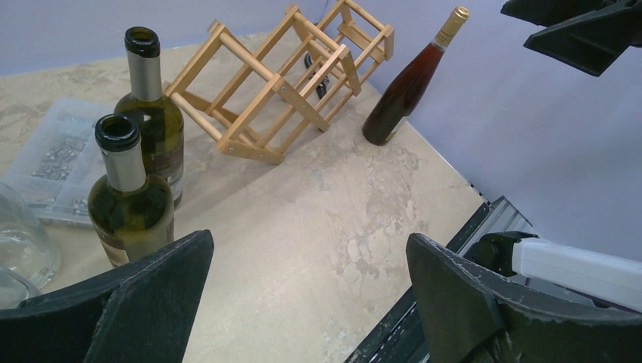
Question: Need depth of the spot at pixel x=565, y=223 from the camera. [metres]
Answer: approximately 0.750 m

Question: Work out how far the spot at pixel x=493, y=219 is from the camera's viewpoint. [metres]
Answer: approximately 0.775 m

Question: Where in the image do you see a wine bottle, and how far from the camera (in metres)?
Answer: x=405, y=87, 0.645 m

